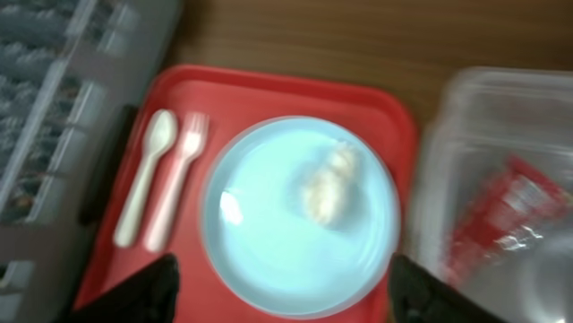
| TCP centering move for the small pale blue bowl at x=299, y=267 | right by 0.014 metres, down by 0.137 metres |
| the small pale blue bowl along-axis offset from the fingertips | 0.138 metres |
